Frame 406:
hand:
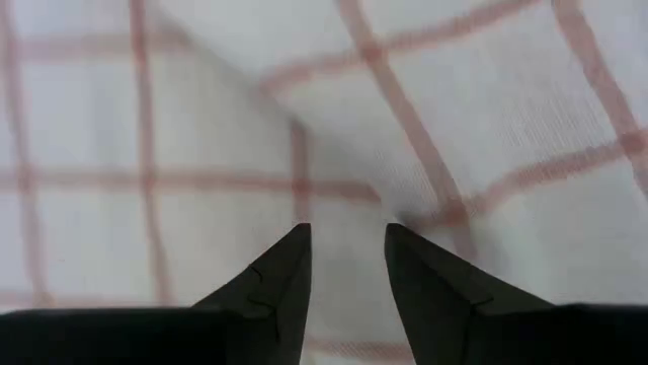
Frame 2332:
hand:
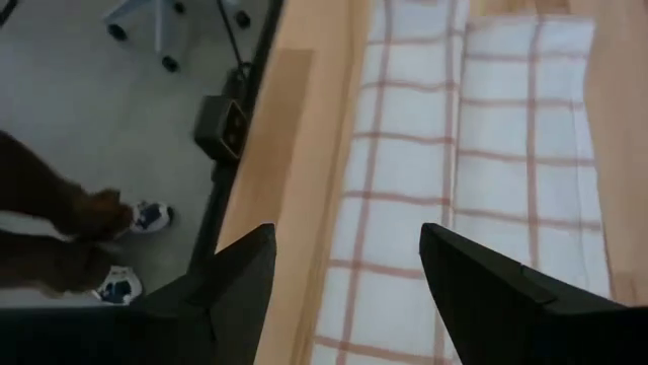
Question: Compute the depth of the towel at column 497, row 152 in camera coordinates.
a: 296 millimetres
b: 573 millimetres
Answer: a

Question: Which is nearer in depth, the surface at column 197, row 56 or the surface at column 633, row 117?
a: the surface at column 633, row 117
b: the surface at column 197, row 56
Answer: a

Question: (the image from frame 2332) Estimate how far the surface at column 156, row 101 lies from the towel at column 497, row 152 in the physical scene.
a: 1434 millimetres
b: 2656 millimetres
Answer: a

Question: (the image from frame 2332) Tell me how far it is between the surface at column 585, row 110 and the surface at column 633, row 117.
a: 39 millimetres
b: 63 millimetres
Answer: a

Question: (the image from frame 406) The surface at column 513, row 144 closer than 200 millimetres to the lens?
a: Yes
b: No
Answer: a

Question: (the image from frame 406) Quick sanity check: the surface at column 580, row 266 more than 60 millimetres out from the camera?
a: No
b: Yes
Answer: b

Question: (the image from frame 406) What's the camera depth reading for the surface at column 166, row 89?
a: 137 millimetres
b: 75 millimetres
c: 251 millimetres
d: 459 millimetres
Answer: a

